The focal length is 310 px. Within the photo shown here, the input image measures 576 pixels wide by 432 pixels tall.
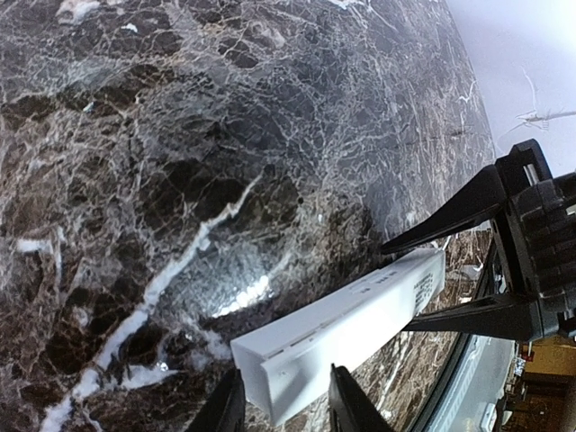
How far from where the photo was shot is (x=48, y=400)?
0.065m

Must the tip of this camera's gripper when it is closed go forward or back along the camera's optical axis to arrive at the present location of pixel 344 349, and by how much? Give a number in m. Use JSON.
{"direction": "forward", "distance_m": 0.020}

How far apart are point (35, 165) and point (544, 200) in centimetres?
19.6

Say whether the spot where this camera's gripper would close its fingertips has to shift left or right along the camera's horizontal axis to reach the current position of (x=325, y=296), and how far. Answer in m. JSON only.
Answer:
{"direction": "right", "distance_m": 0.019}

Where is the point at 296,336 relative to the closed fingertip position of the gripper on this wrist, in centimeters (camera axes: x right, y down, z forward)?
(0.3, -1.2, 1.3)

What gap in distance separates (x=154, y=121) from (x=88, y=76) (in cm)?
2.8

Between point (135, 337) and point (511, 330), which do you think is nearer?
point (135, 337)

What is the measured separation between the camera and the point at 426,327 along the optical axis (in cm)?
14.7

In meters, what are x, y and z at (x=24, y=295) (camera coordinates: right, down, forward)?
(-0.074, 0.023, 0.066)

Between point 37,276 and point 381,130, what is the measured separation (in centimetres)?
19.7

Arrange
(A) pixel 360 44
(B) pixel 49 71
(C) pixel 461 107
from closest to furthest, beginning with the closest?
1. (B) pixel 49 71
2. (A) pixel 360 44
3. (C) pixel 461 107

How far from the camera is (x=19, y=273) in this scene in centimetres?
6.5

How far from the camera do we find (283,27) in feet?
0.454

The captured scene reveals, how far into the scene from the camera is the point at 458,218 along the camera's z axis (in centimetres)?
13.8

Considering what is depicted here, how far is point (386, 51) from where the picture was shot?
0.211m

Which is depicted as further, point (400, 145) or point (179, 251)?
point (400, 145)

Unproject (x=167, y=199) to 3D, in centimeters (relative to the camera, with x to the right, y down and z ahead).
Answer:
(-3.8, -0.6, 9.9)

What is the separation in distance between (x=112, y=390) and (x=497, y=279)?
52.4 centimetres

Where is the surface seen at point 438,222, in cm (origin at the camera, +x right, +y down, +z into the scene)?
(8.2, 0.3, 14.5)

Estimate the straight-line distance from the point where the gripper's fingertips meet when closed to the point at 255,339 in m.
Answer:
0.020

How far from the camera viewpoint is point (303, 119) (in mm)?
143

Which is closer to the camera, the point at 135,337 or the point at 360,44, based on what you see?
the point at 135,337

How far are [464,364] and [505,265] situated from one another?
0.224 meters

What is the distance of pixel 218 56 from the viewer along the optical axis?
0.113 meters

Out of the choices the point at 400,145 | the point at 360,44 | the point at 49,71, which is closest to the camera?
the point at 49,71

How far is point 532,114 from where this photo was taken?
0.463 metres

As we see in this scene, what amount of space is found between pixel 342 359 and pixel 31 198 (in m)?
0.123
